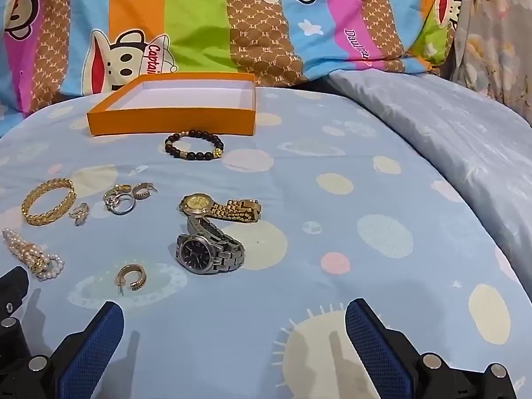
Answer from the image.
I'd like to know the width of the silver watch located at 205,251. Round it. around 4 centimeters
Which is closer to the camera if you compare the orange box and the pale blue cover located at 234,392? the pale blue cover
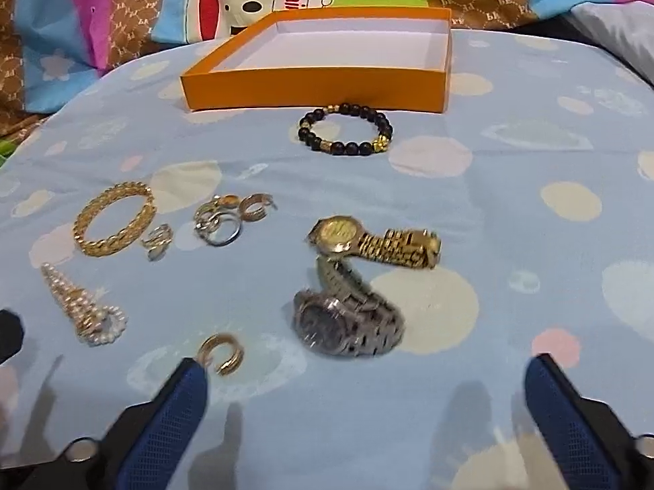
Which is closer to the camera if you compare the gold watch located at 336,236 and the silver watch located at 347,318? the silver watch
